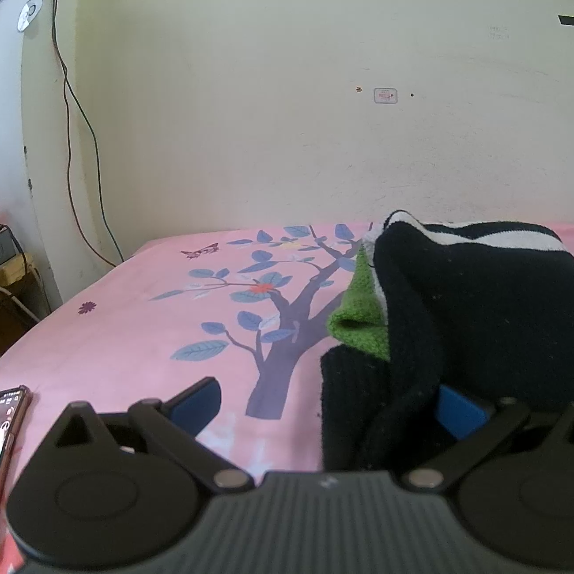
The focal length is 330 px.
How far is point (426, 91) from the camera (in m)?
0.38
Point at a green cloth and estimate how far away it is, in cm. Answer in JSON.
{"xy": [355, 323], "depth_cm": 17.8}
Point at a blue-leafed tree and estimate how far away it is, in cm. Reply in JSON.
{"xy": [277, 349], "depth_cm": 22.8}
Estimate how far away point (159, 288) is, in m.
0.34
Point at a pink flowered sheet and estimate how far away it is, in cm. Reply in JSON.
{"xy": [237, 307], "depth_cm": 28.8}
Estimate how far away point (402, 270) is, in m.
0.15
